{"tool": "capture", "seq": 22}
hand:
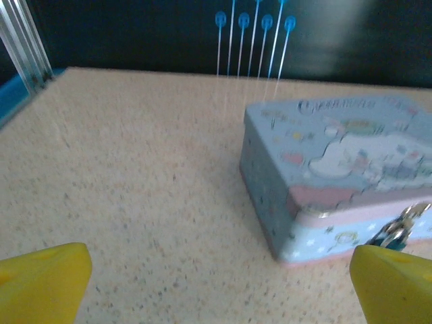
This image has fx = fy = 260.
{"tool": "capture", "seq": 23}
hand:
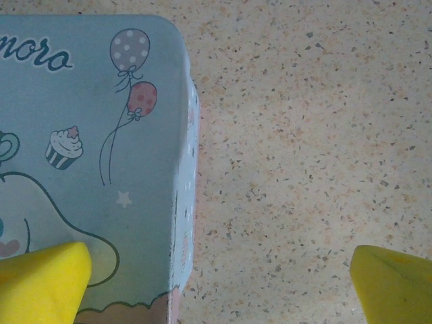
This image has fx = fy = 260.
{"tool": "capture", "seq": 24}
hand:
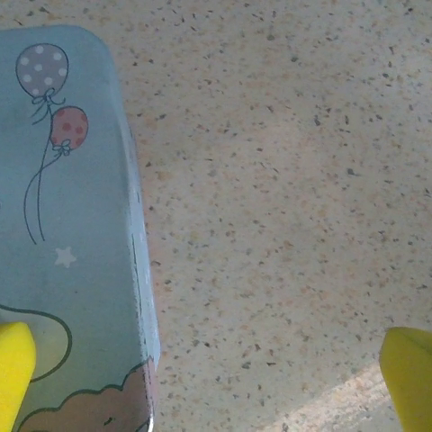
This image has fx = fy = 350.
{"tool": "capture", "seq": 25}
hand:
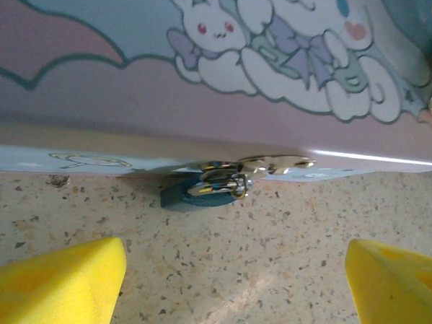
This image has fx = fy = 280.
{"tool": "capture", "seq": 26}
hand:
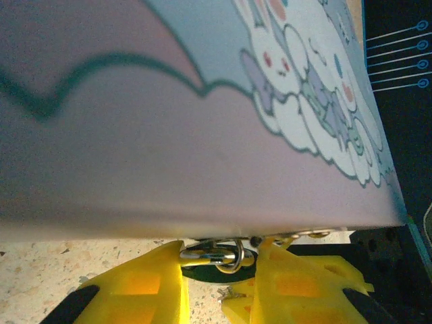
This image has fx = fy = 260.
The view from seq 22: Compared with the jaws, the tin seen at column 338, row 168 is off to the right.
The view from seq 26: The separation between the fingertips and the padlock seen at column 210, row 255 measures 16 mm.
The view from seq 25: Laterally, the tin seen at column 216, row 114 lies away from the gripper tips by 4 mm to the left.
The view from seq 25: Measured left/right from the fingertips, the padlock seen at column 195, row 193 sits 13 mm to the left.
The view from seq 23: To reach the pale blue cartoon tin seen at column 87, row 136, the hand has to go left.
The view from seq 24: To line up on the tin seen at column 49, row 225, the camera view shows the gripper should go up.
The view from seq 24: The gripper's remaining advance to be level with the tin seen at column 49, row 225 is 17 mm.
